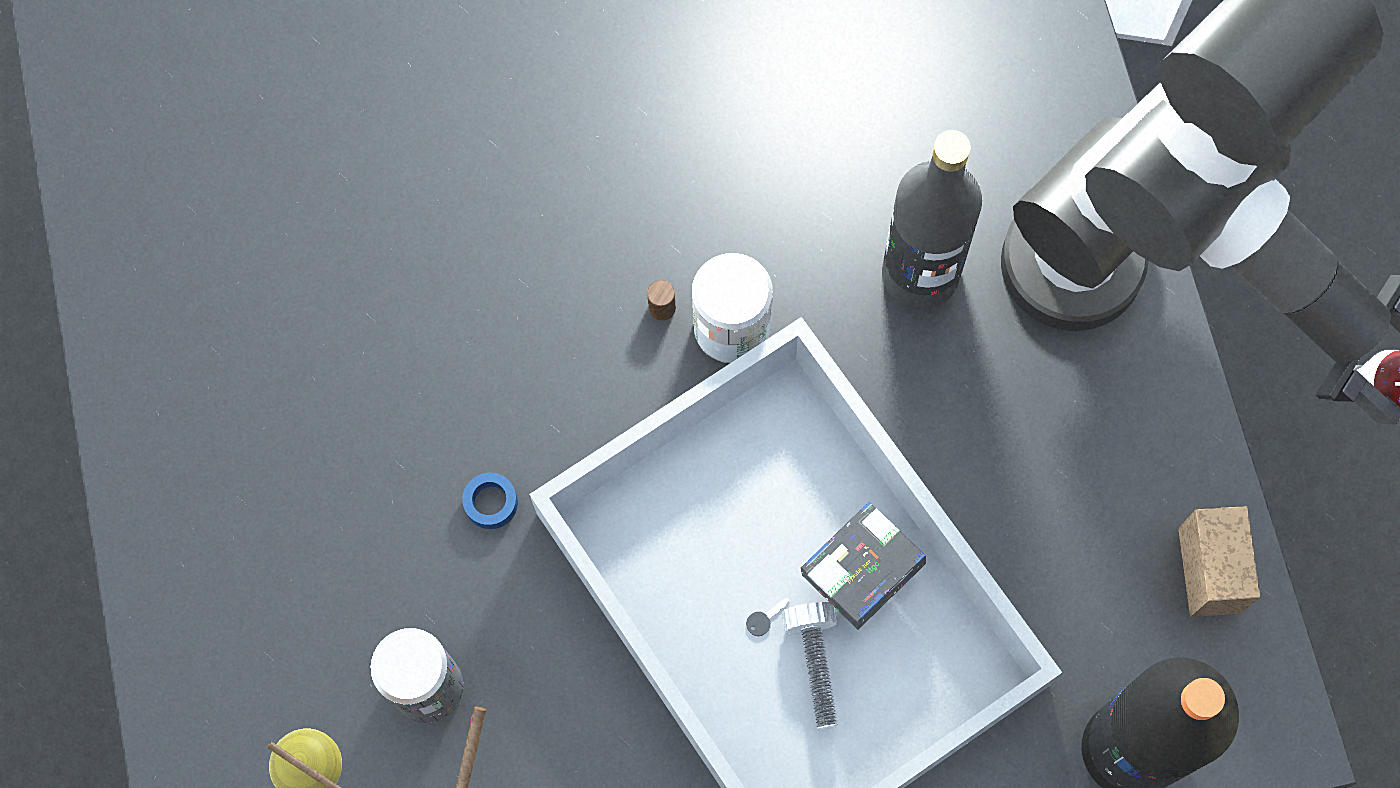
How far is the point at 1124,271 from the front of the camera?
197.3cm

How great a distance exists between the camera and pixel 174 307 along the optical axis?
201.5 cm

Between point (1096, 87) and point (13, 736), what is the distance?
169.7 centimetres

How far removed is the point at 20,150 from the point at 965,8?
158.9 centimetres

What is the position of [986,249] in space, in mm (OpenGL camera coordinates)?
(279, 141, -2019)

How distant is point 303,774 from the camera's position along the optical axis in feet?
5.268

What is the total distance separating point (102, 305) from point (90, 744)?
39.00 inches

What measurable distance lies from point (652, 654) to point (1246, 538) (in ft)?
1.771

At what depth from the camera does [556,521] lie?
1870mm

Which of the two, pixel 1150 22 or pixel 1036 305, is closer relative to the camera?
pixel 1036 305

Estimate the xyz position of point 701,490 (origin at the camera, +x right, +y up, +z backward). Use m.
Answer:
(0.001, -0.091, -1.950)

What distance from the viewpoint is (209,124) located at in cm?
207.0

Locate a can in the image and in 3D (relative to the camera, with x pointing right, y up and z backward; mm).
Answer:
(417, 675), at (-243, -242, -1784)

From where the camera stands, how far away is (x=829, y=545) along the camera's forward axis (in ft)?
6.131

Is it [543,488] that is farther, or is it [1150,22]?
[1150,22]

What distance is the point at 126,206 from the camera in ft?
6.713

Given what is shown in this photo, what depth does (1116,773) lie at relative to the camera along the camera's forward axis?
178.2 cm

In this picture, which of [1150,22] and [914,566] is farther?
[1150,22]

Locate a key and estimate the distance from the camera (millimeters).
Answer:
[763,619], 1910 millimeters
